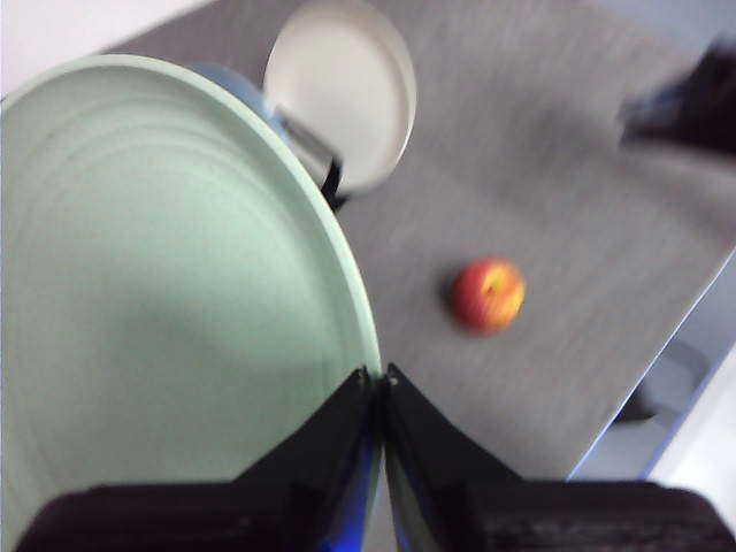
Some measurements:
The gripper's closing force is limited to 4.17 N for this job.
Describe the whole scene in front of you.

My dark gripper is at the bottom of the view, at the rim of a large pale green plate that fills much of the left side. Beyond it on a grey surface are a cream-coloured round dish and a red and yellow fruit that looks like an apple. A blurry dark object is at the upper right.

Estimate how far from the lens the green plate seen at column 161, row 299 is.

Around 0.167 m.

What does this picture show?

It shows a gripper at the edge of a pale green plate, with a red and yellow fruit and a cream-coloured dish on a grey surface.

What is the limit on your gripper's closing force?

4.17 N.

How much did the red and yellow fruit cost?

I can't tell its price from a photo.

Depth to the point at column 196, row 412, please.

Roughly 0.170 m from the viewpoint.

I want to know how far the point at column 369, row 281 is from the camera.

Roughly 0.584 m.

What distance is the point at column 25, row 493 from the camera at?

Its depth is about 0.195 m.

